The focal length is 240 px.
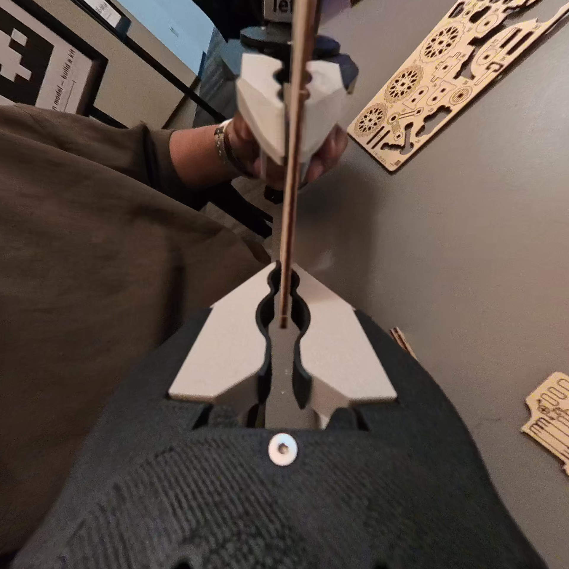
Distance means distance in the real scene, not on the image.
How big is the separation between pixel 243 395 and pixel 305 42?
104 mm

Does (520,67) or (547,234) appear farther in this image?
(520,67)

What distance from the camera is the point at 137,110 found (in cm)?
313.9

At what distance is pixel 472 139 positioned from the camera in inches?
6.83

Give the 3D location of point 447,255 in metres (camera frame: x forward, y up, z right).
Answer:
(0.167, 0.021, 0.114)

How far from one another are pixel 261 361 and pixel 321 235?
19.6cm

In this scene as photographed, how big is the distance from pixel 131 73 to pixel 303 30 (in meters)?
4.282

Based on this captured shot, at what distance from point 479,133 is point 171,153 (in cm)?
34.9

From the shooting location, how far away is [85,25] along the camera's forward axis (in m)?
2.569

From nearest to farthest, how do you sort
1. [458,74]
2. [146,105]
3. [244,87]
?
1. [244,87]
2. [458,74]
3. [146,105]

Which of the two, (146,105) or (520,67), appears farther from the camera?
(146,105)

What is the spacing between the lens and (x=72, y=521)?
43mm

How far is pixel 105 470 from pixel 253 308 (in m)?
0.059

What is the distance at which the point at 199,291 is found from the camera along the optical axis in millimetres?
286

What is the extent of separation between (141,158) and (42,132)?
94 millimetres

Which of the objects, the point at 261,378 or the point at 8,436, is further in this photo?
the point at 8,436

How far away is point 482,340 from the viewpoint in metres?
0.143

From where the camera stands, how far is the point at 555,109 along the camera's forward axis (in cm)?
14.6

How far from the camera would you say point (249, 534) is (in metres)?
0.039

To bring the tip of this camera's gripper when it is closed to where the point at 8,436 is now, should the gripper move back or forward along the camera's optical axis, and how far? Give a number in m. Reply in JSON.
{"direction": "forward", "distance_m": 0.019}

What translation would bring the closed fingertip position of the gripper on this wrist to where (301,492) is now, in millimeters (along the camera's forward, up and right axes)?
(-109, -53, 3)

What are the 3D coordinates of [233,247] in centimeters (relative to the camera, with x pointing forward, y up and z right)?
(33.2, 5.2, -7.1)

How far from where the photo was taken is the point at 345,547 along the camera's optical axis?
38mm

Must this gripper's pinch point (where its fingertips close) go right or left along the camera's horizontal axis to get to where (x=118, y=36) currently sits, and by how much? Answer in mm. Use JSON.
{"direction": "left", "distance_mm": 445}

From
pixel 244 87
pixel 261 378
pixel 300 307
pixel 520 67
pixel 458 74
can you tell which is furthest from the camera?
pixel 458 74

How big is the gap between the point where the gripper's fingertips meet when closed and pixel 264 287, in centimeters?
4.8

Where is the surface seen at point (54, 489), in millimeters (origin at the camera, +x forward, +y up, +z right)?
(175, -150, -169)
